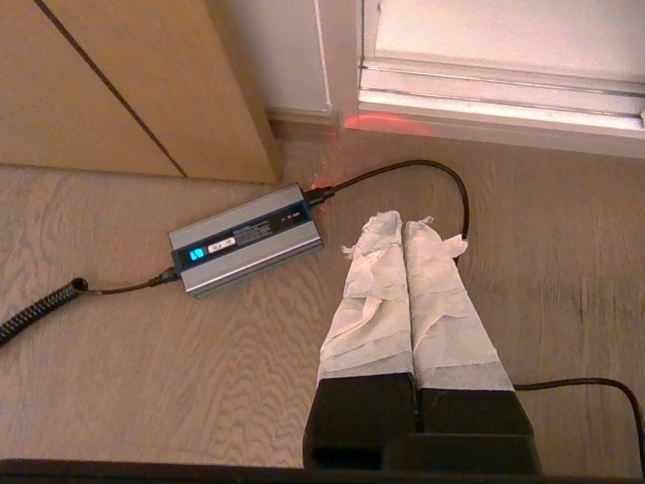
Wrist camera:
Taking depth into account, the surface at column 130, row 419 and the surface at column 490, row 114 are 77.0 cm apart.
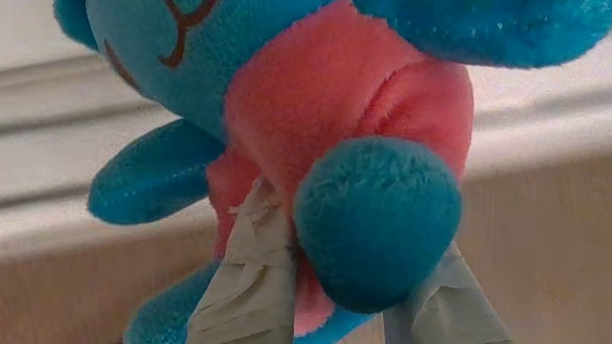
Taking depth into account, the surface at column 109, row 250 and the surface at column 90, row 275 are 2.7 cm apart.
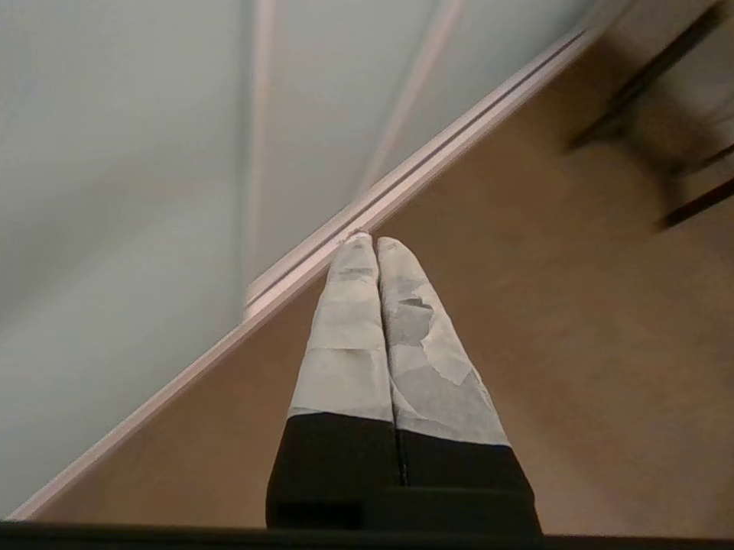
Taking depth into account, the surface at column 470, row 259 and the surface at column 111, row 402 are 85.1 cm apart.
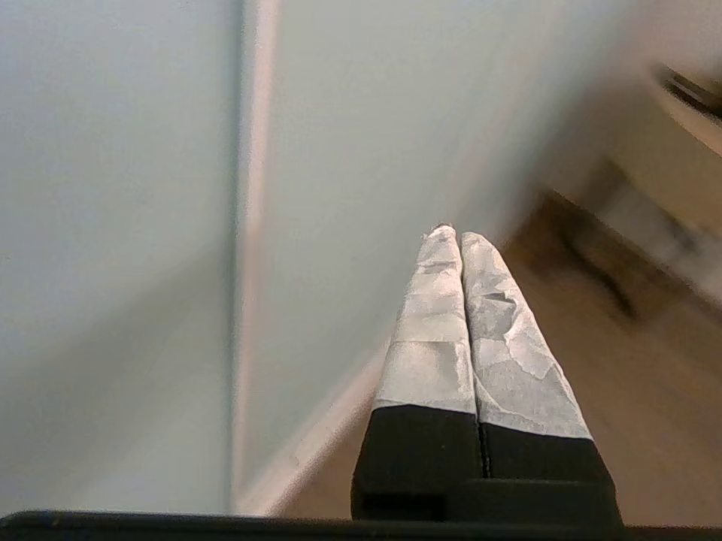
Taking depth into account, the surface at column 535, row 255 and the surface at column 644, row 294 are 42.3 cm apart.
